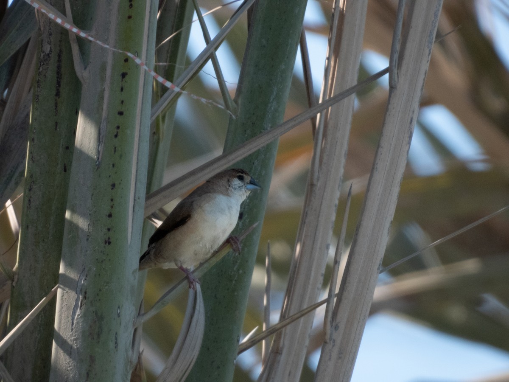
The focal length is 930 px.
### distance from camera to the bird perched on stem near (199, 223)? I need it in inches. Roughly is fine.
Approximately 20 in.

